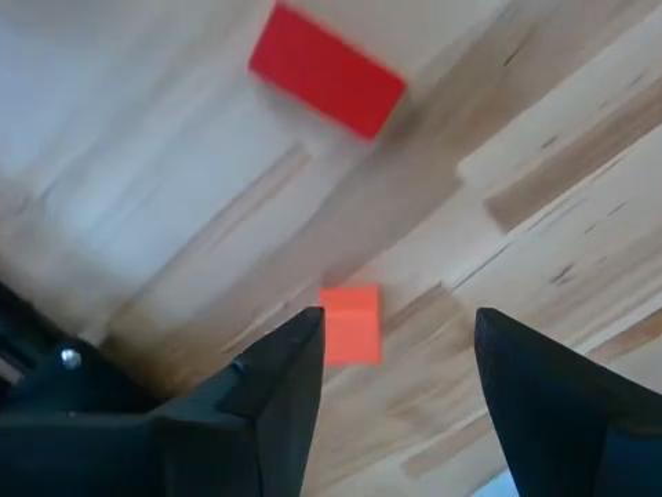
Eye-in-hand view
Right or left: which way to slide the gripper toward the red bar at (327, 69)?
Should be left.

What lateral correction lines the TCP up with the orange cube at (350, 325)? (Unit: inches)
Roughly 0.7 inches to the left.

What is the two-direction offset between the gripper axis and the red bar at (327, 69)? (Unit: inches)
Move 1.1 inches to the left and 2.5 inches up.

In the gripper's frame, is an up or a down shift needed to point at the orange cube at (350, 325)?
It's down in the gripper's frame.

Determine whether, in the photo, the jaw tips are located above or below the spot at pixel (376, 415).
In the photo, the jaw tips are above the spot at pixel (376, 415).

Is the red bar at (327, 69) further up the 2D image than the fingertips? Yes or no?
Yes.

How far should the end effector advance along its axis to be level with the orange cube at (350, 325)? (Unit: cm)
9.4 centimeters along the approach axis.

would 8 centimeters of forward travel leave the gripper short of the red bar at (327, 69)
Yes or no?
yes

